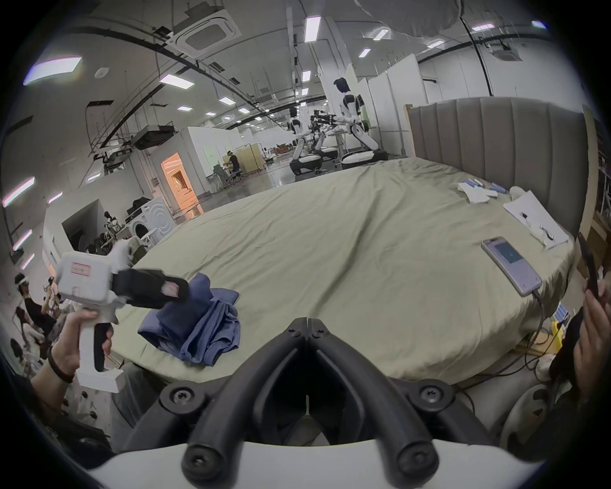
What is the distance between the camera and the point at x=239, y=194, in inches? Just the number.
188
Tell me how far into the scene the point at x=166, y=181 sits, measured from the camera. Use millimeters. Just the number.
5972
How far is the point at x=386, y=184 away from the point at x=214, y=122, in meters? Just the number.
8.99
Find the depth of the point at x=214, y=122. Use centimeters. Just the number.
638
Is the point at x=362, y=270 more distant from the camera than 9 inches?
Yes
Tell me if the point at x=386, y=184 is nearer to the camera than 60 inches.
Yes
